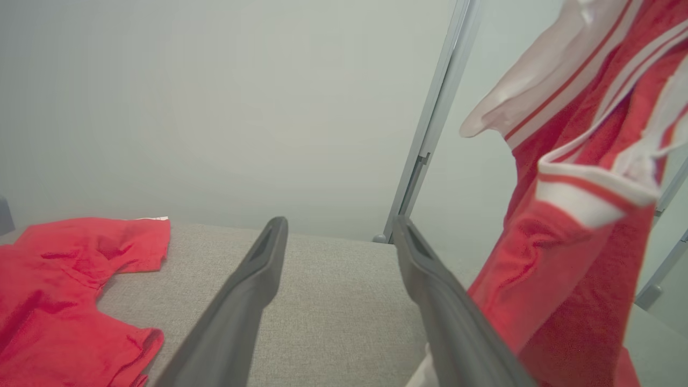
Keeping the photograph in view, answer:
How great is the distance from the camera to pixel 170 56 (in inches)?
20.19

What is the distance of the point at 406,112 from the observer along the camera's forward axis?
648 mm

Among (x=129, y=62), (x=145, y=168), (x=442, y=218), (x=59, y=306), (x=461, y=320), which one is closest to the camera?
(x=461, y=320)

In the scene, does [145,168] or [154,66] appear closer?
[154,66]

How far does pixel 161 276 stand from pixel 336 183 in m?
0.469

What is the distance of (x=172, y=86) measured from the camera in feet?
1.756

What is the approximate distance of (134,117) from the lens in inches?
21.42

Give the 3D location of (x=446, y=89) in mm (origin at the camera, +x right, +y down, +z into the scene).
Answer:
(254, -289, 650)

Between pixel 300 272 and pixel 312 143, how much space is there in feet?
1.262

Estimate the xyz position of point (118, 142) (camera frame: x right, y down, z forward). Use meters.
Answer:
(-0.490, -0.139, 0.557)

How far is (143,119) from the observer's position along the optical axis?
1.799ft

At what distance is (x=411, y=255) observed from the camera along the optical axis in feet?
0.269

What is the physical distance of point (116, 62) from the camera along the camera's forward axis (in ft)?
1.634

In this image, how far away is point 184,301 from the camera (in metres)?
0.256

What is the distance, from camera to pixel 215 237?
38.2 centimetres

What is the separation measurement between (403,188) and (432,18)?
40.4cm

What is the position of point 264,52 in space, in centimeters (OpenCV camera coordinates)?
(-16.7, -31.9, 54.3)

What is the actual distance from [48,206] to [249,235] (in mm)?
567

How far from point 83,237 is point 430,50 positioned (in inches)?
27.43

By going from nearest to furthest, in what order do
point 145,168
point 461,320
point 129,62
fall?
point 461,320
point 129,62
point 145,168

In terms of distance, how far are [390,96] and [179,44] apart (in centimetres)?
45.5

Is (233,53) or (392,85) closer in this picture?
(233,53)
